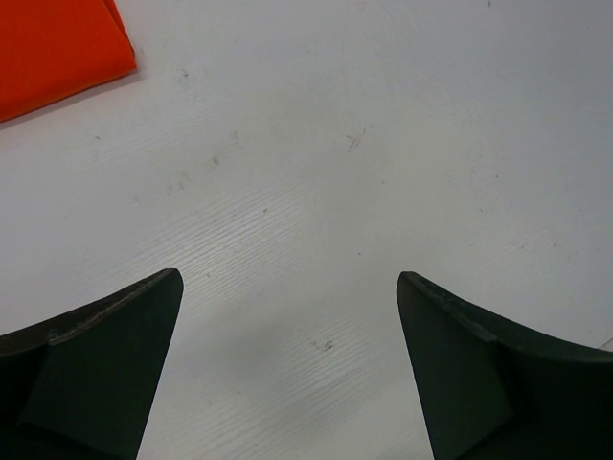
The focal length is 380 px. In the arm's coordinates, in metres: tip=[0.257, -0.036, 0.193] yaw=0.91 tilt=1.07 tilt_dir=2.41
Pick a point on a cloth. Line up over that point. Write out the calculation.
Cloth: pixel (62, 47)
Where the gripper would land: (268, 293)
Offset right in the picture ~ -0.173 m
Offset up in the picture ~ 0.193 m
Picture right, in the arm's axes = (cos(yaw), sin(yaw)) = (cos(0.91), sin(0.91)) = (0.614, 0.790)
Picture up, in the arm's axes = (-sin(yaw), cos(yaw)) = (-0.790, 0.614)
Move = offset right * picture right + offset up * picture up = -0.173 * (0.614, 0.790) + 0.193 * (-0.790, 0.614) = (-0.259, -0.018) m
Target = tip + move = (0.257, -0.036) + (-0.259, -0.018) = (-0.002, -0.054) m
Length of the move = sqrt((-0.259)**2 + (-0.018)**2) = 0.260 m
Already lined up (within 0.02 m)? 0.260 >= 0.02, so no
